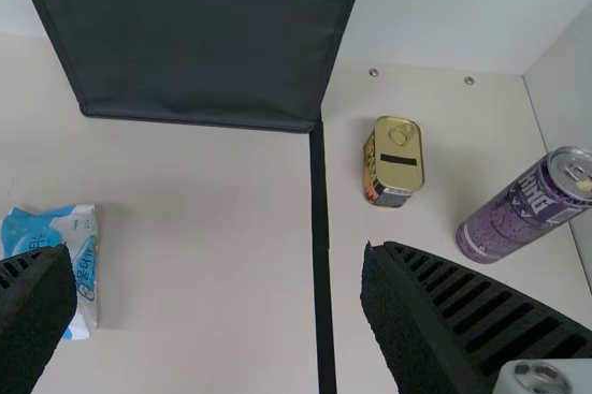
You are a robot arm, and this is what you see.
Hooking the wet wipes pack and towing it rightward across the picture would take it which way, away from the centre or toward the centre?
Toward the centre
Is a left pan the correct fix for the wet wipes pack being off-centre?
Yes
